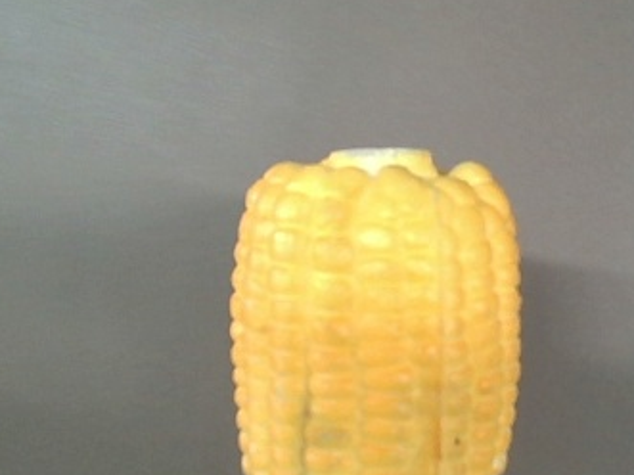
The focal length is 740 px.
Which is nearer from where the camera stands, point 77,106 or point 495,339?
point 495,339

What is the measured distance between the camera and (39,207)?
0.243 meters

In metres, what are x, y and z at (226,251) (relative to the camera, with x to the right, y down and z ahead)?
(-0.027, 0.005, 0.235)

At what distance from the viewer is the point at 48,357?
244mm

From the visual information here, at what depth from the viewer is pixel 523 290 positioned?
22.1 centimetres

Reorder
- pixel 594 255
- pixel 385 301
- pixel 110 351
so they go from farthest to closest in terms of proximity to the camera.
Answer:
pixel 110 351 → pixel 594 255 → pixel 385 301

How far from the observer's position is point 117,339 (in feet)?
0.789

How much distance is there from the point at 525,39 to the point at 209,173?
0.105 metres

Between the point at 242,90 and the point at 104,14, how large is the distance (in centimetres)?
4.8

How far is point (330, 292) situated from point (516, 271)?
36 mm

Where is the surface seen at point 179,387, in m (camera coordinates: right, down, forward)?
(-0.042, 0.047, 0.238)

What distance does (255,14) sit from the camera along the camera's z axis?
0.760 ft

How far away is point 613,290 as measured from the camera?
216mm

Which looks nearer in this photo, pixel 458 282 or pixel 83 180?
pixel 458 282

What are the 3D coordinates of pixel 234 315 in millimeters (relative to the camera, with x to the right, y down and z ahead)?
(-13, 13, 128)

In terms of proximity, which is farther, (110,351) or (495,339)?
(110,351)

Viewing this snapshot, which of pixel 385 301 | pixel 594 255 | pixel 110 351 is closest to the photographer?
pixel 385 301

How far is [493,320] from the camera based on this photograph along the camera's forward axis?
12.2 cm

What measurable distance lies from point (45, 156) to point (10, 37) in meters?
0.038

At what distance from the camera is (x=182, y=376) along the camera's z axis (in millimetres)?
237

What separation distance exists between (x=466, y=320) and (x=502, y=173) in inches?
4.40

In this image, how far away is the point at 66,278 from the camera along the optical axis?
24.3 centimetres

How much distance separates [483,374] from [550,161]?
0.379 ft
